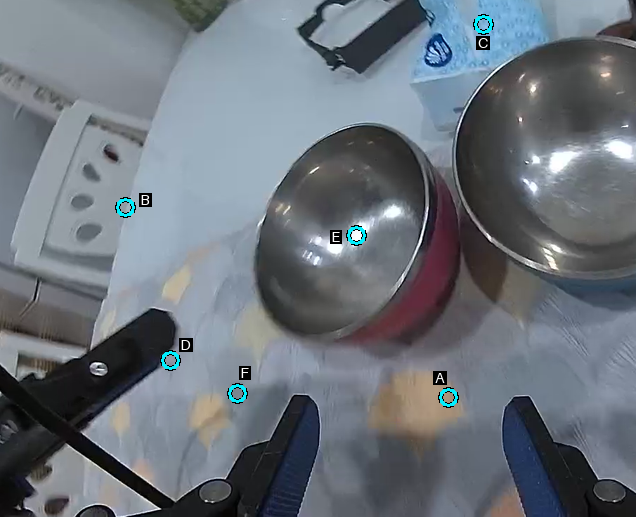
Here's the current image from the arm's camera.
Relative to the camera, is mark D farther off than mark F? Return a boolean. True
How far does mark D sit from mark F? 11.6 cm
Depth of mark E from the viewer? 26.5 cm
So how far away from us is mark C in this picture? 22.2 cm
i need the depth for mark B 77.3 cm
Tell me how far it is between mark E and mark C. 15.5 cm
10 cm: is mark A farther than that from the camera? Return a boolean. True
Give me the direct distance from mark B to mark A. 73.6 cm
